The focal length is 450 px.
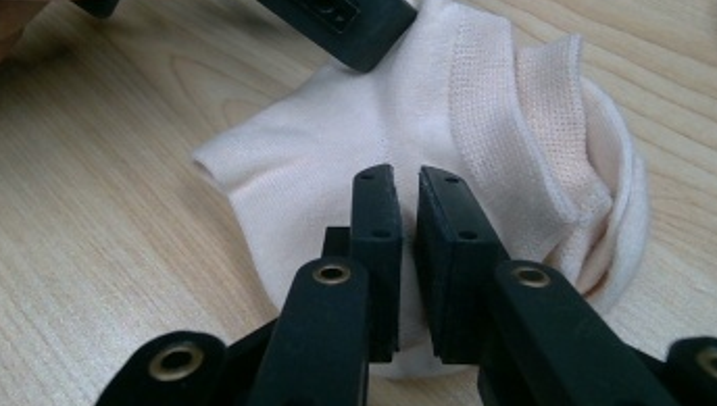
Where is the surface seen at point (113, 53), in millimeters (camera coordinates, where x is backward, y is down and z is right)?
(-160, -53, -87)

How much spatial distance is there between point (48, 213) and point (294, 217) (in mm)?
81

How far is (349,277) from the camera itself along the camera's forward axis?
0.068 metres

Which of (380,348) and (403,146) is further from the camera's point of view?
(403,146)

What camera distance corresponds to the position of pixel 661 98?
0.138m

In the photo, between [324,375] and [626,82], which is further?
[626,82]

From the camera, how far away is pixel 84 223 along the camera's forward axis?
0.128 metres

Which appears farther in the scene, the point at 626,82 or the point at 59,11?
the point at 59,11

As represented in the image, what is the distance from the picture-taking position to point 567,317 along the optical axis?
0.060m

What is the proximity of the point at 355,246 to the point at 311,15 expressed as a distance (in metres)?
0.070

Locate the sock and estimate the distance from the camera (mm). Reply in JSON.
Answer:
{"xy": [490, 105], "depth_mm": 100}

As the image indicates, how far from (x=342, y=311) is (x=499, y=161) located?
5.1 centimetres

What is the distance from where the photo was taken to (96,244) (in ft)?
0.409

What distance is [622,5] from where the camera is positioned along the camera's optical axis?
0.160 m

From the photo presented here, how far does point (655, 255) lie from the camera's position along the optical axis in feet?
0.374

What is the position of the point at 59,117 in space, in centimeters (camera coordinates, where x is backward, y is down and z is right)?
(-14.7, -2.8, -9.7)

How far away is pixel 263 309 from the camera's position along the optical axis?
0.107 metres
